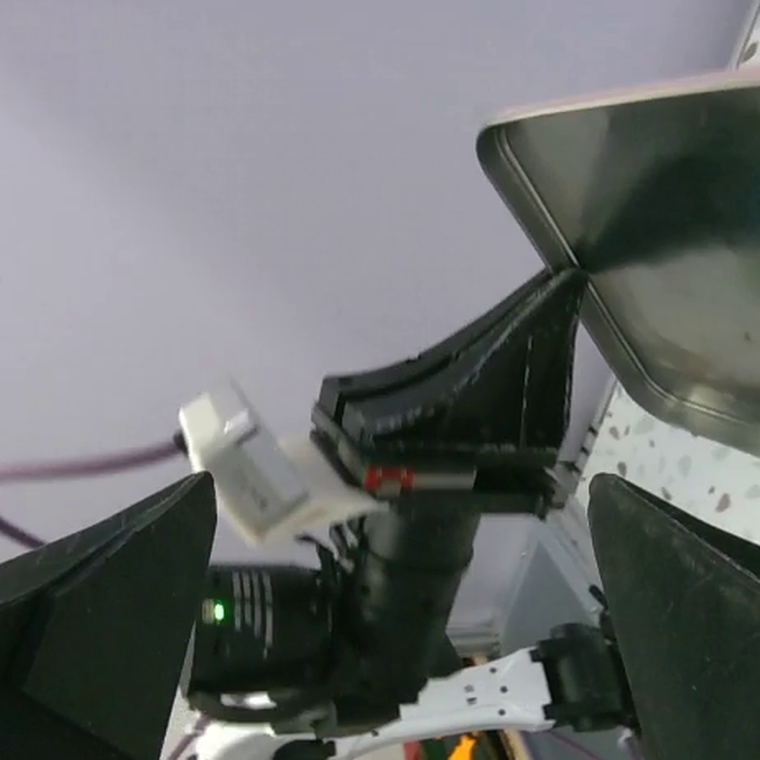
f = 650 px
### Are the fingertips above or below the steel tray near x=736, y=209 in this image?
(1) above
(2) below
2

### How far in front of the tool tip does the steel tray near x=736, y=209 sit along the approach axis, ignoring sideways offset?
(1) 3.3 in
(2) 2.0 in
1

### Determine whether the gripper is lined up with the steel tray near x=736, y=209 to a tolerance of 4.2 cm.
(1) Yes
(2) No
2

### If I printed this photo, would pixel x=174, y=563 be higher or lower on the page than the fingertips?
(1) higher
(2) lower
2

